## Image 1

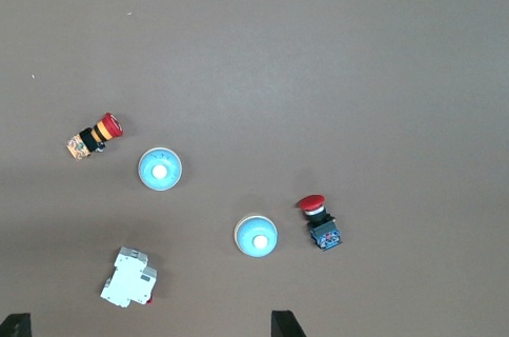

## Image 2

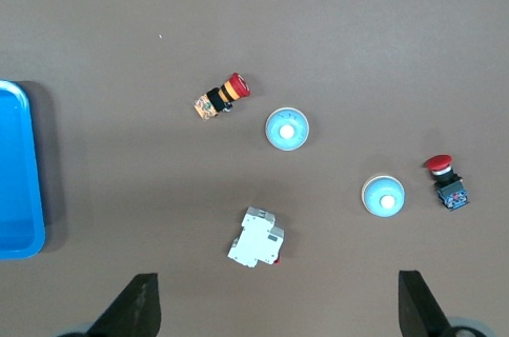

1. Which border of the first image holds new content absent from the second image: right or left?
right
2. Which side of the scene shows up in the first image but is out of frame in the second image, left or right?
right
